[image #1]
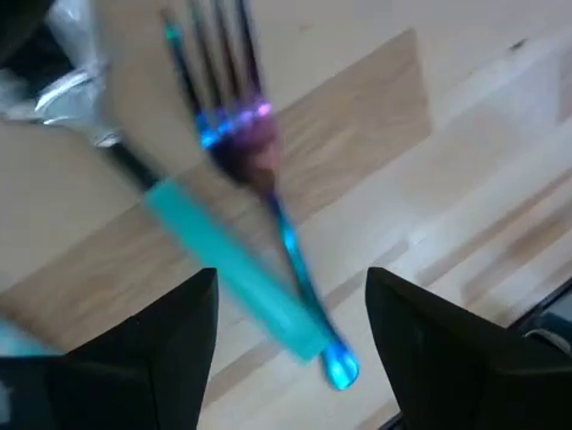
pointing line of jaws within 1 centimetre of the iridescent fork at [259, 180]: No
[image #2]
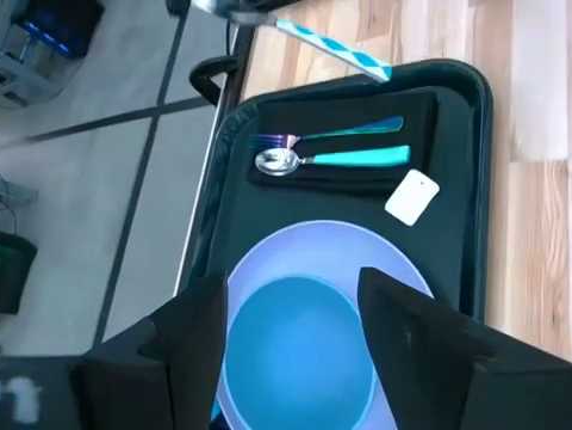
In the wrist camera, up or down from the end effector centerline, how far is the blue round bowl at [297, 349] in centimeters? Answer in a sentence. In the eye-in-hand camera, the up/down gap between the gripper's aim and the blue round bowl at [297, 349] is 20.8 centimetres down.
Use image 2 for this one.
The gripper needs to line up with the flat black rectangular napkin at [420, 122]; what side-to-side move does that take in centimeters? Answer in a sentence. I need to move sideways to line up with the flat black rectangular napkin at [420, 122], and the move is 15.8 centimetres right.
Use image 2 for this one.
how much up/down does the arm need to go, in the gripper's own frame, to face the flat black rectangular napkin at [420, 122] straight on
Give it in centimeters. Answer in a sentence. To bring the jaws onto the flat black rectangular napkin at [420, 122] vertically in the wrist view, the gripper should travel 1.2 centimetres up.
